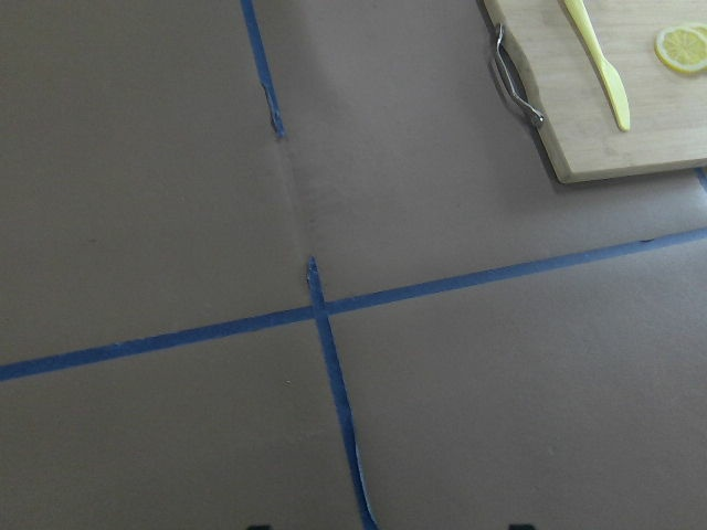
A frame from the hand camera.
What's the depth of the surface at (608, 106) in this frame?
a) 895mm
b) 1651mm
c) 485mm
c)
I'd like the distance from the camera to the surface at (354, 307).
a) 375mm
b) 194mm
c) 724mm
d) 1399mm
a)
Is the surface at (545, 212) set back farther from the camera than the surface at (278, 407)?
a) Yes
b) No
a)
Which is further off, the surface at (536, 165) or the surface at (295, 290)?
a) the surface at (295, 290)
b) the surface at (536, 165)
b)
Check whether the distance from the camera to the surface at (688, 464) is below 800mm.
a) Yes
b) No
a)
